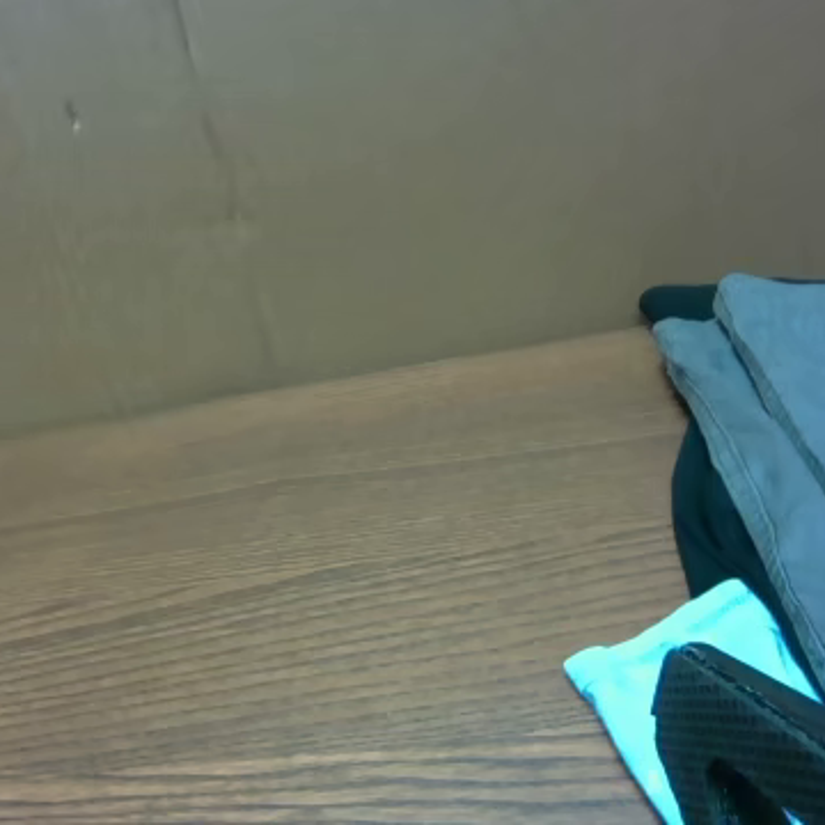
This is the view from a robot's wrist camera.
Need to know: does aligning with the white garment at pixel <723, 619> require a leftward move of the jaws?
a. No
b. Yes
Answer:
a.
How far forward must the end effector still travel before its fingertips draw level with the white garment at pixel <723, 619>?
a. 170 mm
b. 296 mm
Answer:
a.
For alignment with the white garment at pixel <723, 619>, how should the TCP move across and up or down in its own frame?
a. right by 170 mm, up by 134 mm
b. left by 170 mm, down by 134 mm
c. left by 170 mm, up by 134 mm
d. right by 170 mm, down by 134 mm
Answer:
d.
